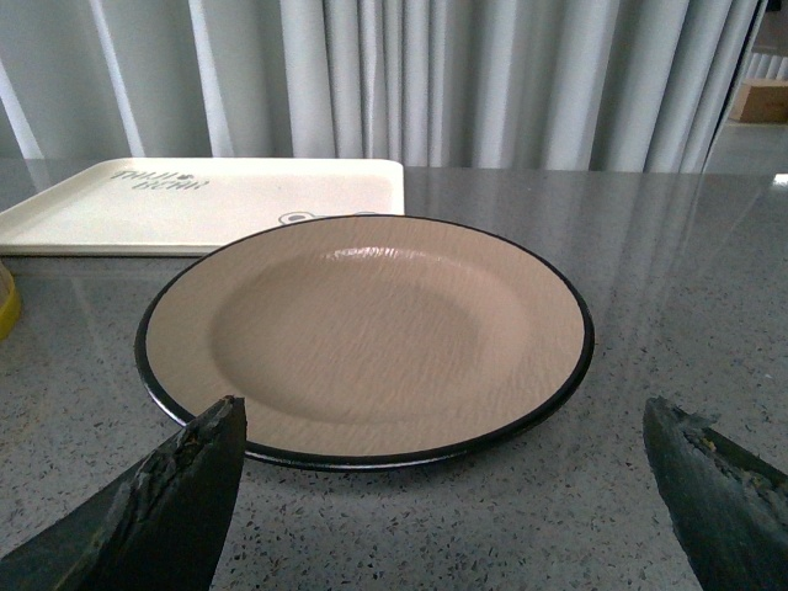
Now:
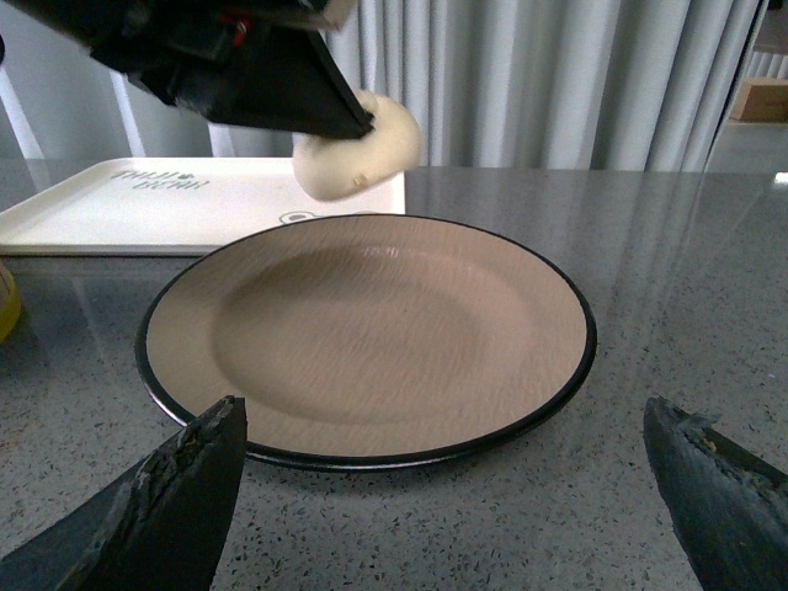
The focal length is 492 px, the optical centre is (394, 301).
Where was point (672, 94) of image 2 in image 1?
[671, 95]
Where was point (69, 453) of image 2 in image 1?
[69, 453]
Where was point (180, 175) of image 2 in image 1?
[179, 175]
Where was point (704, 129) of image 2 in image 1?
[703, 131]
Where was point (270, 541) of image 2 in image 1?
[269, 540]
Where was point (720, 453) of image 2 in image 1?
on the gripper
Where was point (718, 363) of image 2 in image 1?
[715, 364]
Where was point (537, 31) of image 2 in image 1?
[536, 32]
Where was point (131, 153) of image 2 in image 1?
[130, 153]
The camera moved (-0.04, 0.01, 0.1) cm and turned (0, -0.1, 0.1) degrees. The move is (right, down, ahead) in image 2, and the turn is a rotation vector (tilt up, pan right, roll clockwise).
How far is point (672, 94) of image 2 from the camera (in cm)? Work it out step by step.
Match in image 1: (671, 95)
Lens distortion: small
Without the rotation = (671, 95) rotated by (0, 0.1, -0.1) degrees = (672, 94)
Parallax in x = 672 - 672 = 0 px, too small to triangulate
Depth ≈ 59.5 cm
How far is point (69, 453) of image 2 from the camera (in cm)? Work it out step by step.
Match in image 1: (69, 453)
Lens distortion: small
Without the rotation = (69, 453) rotated by (0, 0.1, -0.1) degrees = (70, 453)
Parallax in x = 70 - 69 = 1 px, too small to triangulate
Depth ≈ 22.5 cm
